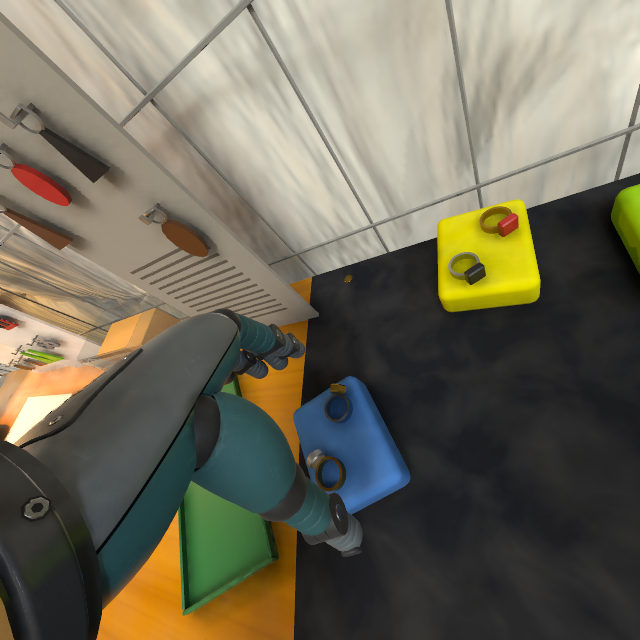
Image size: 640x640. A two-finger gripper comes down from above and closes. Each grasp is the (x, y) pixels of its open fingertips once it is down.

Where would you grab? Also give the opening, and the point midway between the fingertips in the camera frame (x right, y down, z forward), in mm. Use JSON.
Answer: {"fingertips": [[428, 270], [551, 246]], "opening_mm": 87, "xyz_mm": [134, -49, 240]}

